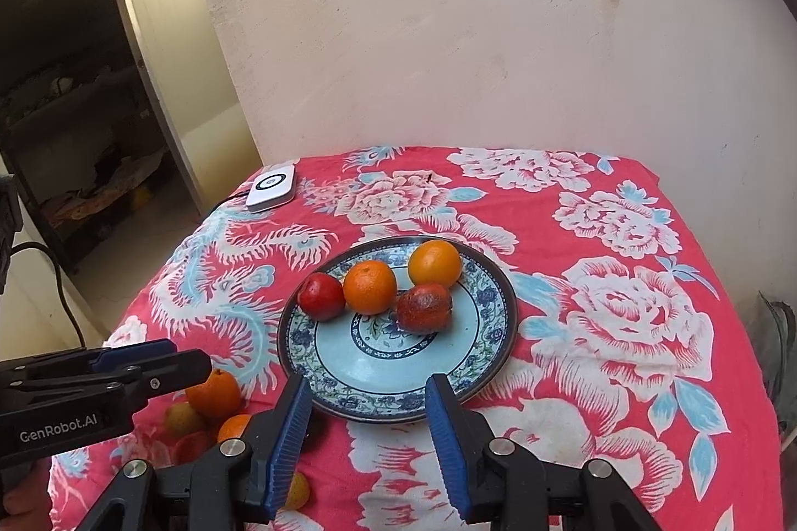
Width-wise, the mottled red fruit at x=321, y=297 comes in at 31 mm.
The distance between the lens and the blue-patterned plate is 190 mm.
